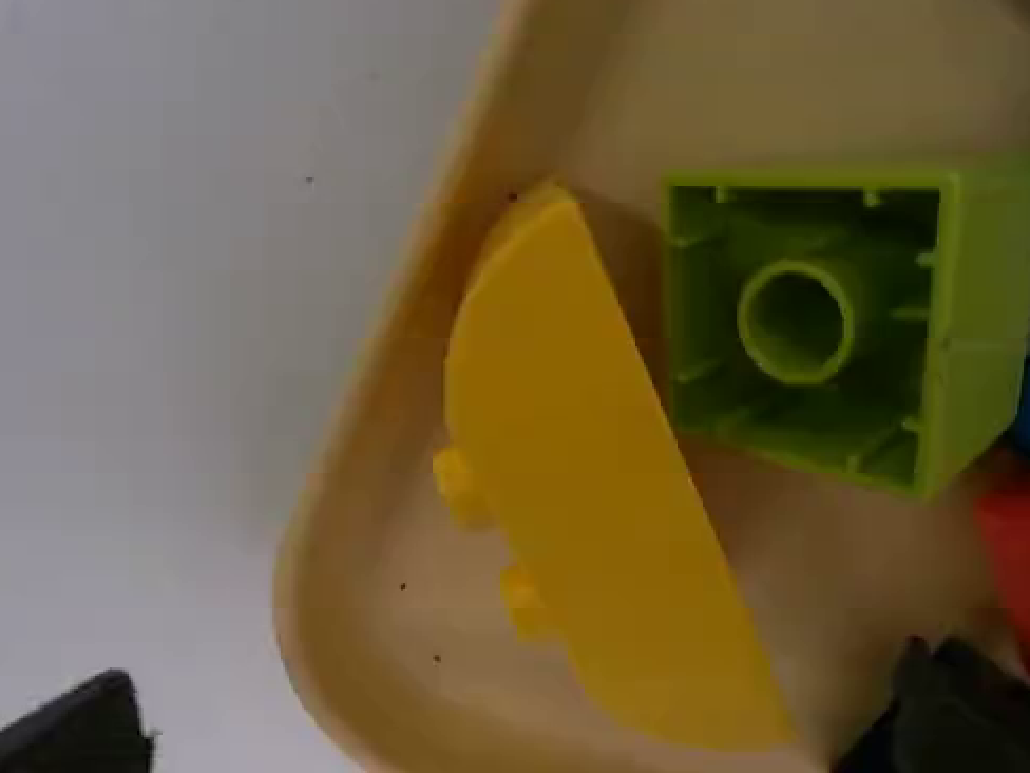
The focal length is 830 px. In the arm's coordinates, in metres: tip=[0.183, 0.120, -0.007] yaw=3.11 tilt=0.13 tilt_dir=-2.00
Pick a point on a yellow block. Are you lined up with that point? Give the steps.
Yellow block: at (606, 491)
Going straight down, the gripper lands at: (511, 585)
Offset right in the image ≈ 0.008 m
Offset up in the image ≈ 0.028 m
Image right, in the arm's axes = (cos(yaw), sin(yaw)) = (cos(3.11), sin(3.11)) = (-1.000, 0.032)
Image up, in the arm's axes = (-sin(yaw), cos(yaw)) = (-0.032, -1.000)
Move = offset right × image right + offset up × image up = 0.008 × (-1.000, 0.032) + 0.028 × (-0.032, -1.000) = (-0.009, -0.028) m
New position = tip + move = (0.183, 0.120) + (-0.009, -0.028) = (0.174, 0.092) m
Distance to move = √((-0.009)² + (-0.028)²) = 0.029 m
Lined up (within 0.02 m)? 0.029 ≥ 0.02, so no
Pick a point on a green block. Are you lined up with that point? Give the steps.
Green block: at (976, 322)
Going straight down, the gripper lands at: (511, 585)
Offset right in the image ≈ 0.045 m
Offset up in the image ≈ 0.045 m
Image right, in the arm's axes = (cos(yaw), sin(yaw)) = (cos(3.11), sin(3.11)) = (-1.000, 0.032)
Image up, in the arm's axes = (-sin(yaw), cos(yaw)) = (-0.032, -1.000)
Move = offset right × image right + offset up × image up = 0.045 × (-1.000, 0.032) + 0.045 × (-0.032, -1.000) = (-0.046, -0.044) m
New position = tip + move = (0.183, 0.120) + (-0.046, -0.044) = (0.137, 0.076) m
Distance to move = √((-0.046)² + (-0.044)²) = 0.064 m
Lined up (within 0.02 m)? 0.064 ≥ 0.02, so no
